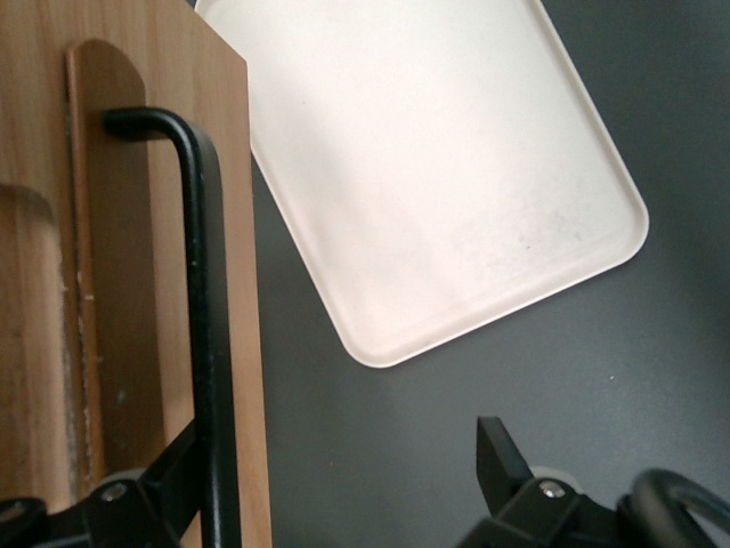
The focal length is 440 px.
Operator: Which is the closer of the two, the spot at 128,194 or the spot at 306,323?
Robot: the spot at 128,194
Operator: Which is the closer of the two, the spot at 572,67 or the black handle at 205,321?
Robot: the black handle at 205,321
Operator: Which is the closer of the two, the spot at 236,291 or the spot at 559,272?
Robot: the spot at 236,291
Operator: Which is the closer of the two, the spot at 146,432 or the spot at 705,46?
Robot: the spot at 146,432
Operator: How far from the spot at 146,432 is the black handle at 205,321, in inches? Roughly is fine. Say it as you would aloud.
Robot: two inches
